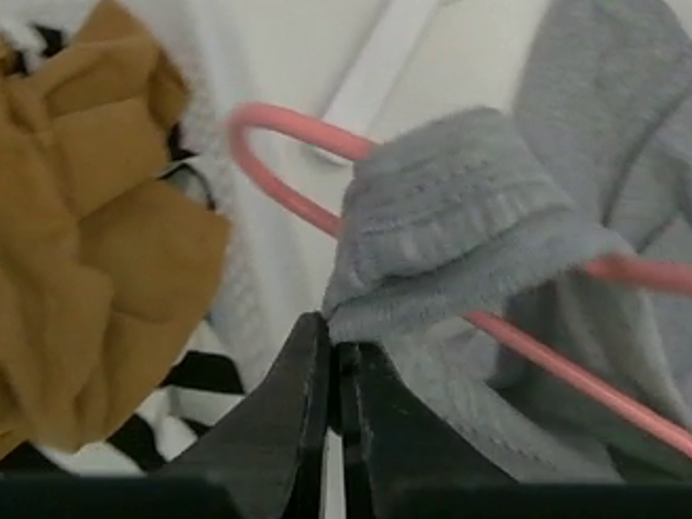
please estimate depth for pixel [372, 300]
Tell me briefly.
Roughly 0.139 meters from the viewpoint.
Estimate the distance that separates pixel [203, 15] and pixel [123, 313]. Tell me briefly.
Close to 0.166 meters.
In this picture, how far from the camera is pixel [372, 423]? Answer in a sentence.
I'd say 0.097 meters.
hey which is further back, pixel [34, 165] or pixel [203, 100]
Answer in a sentence.
Pixel [203, 100], it's more distant.
Pixel [524, 102] is how far from the camera? Answer in a sentence.
It's roughly 0.564 meters from the lens.
